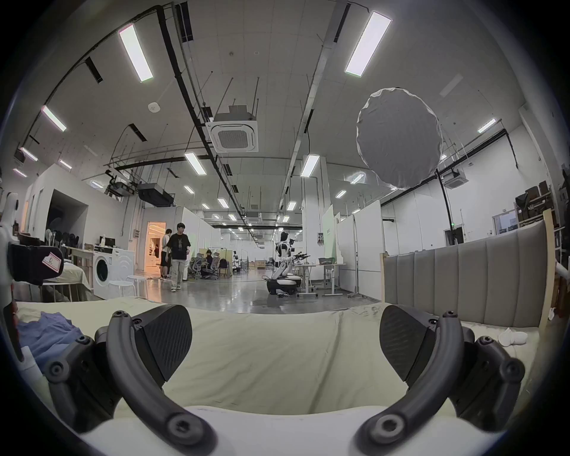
Question: Seen from the camera, which is farther off, pixel (309,249) or pixel (376,221)?
A. pixel (376,221)
B. pixel (309,249)
Answer: B

Question: Which is the more faraway one, pixel (354,206) or pixel (201,226)?
A. pixel (201,226)
B. pixel (354,206)
Answer: B

Question: how far is pixel (354,206) from pixel (241,157) in real life
A. 6.43 metres
B. 14.00 metres
Answer: A

